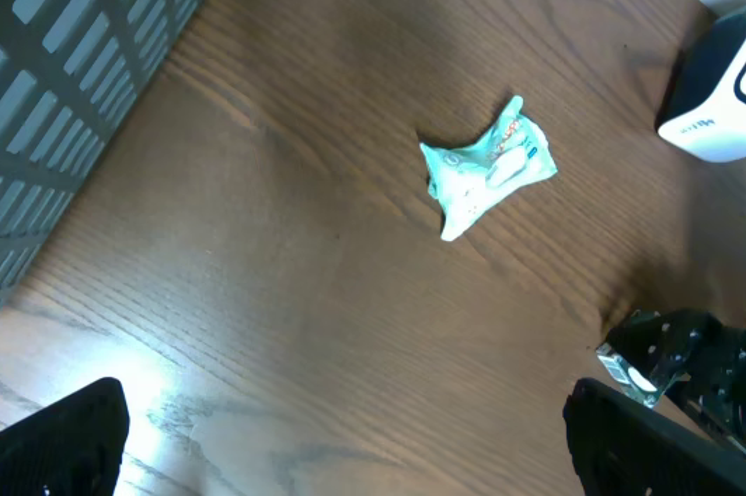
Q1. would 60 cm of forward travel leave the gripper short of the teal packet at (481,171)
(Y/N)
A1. N

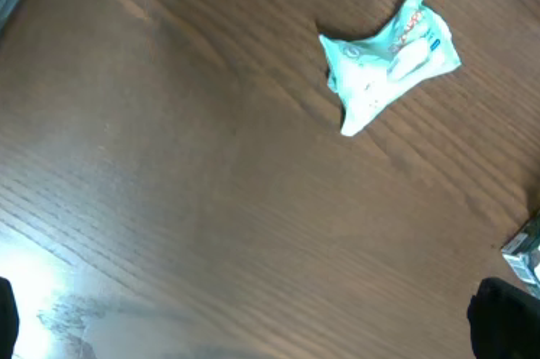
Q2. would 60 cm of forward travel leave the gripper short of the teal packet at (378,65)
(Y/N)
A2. N

